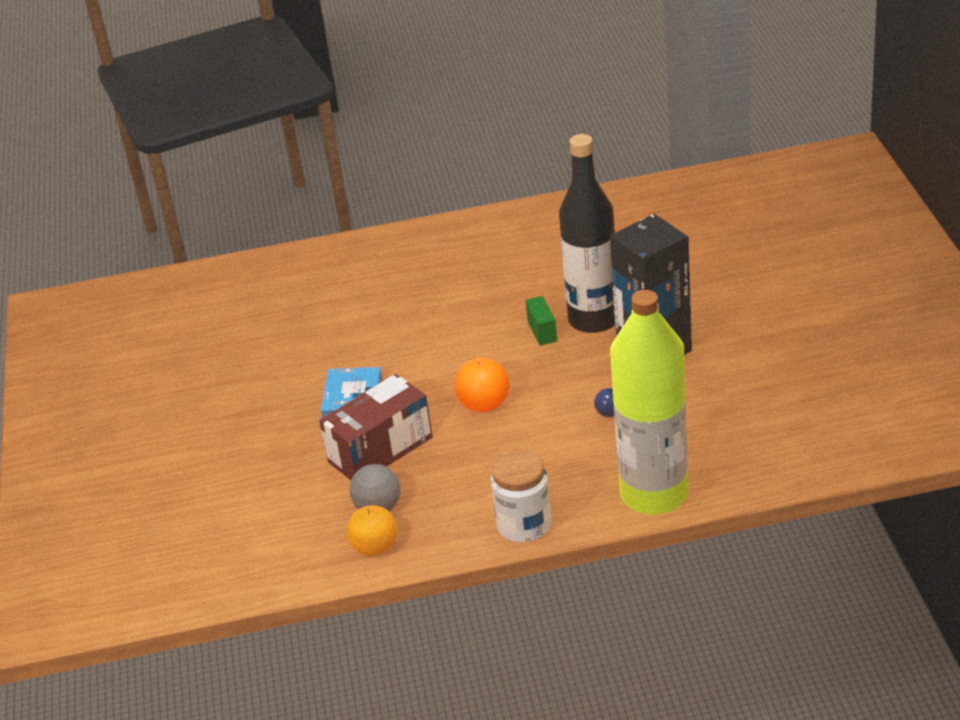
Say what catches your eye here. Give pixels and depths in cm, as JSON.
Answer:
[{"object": "jar", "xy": [521, 496], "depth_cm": 214.0}]

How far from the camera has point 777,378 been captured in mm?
2393

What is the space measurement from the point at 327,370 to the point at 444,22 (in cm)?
257.9

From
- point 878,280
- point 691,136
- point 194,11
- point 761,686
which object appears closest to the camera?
point 878,280

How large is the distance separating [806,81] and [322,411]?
244.5 cm

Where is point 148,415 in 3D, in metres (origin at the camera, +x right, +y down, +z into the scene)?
(-0.467, 0.078, 2.465)

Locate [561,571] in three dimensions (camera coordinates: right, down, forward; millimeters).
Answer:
(149, 388, 3205)

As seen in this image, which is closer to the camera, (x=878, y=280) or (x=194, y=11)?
(x=878, y=280)

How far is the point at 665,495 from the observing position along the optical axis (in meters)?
2.193

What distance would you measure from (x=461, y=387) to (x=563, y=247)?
254 mm

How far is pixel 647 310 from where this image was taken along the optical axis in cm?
204.4

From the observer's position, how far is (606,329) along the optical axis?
2.511 meters

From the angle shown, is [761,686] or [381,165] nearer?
[761,686]

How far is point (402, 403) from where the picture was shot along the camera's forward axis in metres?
2.309

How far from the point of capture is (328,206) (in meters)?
4.226

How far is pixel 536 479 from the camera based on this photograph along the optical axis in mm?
2137

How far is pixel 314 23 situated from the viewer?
4.399 meters

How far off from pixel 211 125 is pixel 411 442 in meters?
1.538
